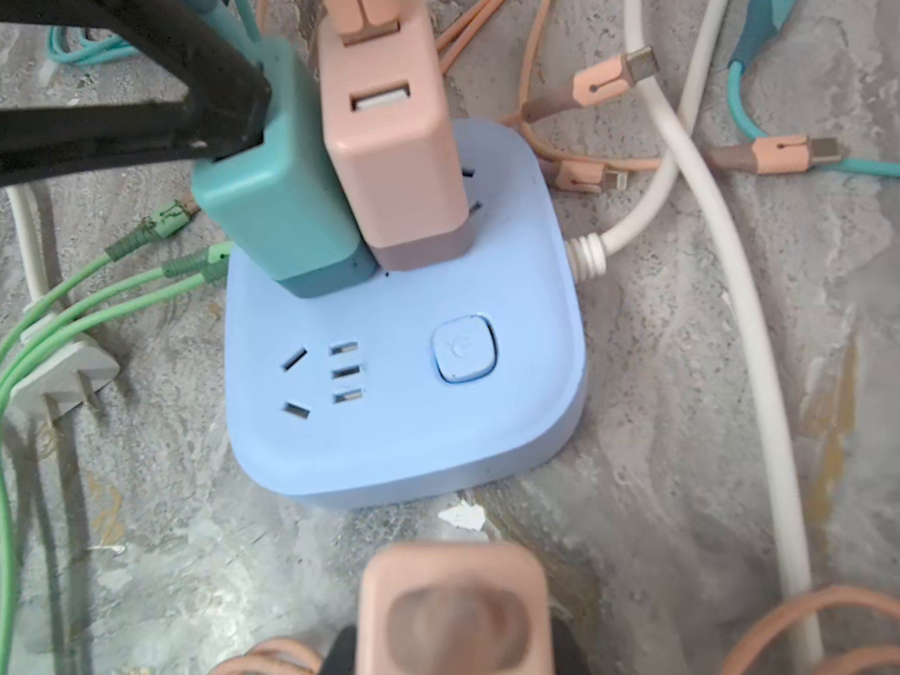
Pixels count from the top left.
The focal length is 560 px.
An instruction says 'move ___ from the teal plug at pixel (281,195) to reach the pink plug at pixel (460,591)' in the camera's view. Which word would make it wrong, right or left?

left

If the image is given a quarter turn counterclockwise, would the pink plug at pixel (460,591) end up below or above the teal plug at pixel (281,195)?

above

Which direction should the pink plug at pixel (460,591) be pushed, toward the camera or away from the camera, so it ends up the same distance from the lens as the blue socket at pixel (410,403)?

away from the camera

In a nearest-first ordering of the pink plug at pixel (460,591) and the blue socket at pixel (410,403) by distance from the camera, would placing the blue socket at pixel (410,403) first be wrong or correct?

wrong

